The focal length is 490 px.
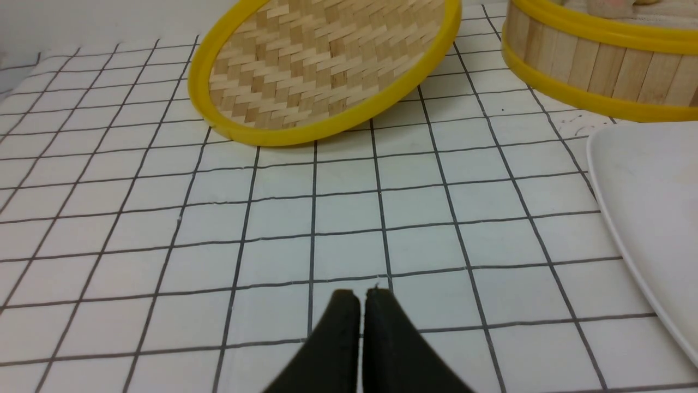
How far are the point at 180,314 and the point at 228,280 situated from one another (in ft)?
0.110

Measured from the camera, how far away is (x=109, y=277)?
0.315 m

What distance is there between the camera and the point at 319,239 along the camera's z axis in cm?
32.4

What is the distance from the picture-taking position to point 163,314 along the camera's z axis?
0.290 m

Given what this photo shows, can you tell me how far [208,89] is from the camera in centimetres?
46.4

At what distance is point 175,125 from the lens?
0.443 meters

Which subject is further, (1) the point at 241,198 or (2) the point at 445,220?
(1) the point at 241,198

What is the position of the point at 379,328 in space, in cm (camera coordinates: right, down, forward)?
(0.6, 2.4, 9.5)

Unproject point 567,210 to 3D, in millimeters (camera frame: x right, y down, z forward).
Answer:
(142, 5, 325)

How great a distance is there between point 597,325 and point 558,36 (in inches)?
9.38

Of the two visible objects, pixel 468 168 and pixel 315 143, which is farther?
pixel 315 143

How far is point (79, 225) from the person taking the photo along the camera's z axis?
0.353m

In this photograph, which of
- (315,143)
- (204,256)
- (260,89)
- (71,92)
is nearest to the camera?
(204,256)

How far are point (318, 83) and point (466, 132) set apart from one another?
0.143 m

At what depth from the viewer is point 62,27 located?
1.908 feet

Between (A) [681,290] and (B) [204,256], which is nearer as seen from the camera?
(A) [681,290]

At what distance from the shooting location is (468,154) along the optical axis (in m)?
0.377

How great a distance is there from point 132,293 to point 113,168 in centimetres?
14.3

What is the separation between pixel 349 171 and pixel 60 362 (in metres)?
0.219

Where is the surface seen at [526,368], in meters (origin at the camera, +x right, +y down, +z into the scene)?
(0.088, 0.083, 0.248)

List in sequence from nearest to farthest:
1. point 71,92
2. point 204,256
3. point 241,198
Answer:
1. point 204,256
2. point 241,198
3. point 71,92

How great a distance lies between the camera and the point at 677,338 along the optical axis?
0.234m

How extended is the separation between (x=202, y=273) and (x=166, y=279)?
0.075ft
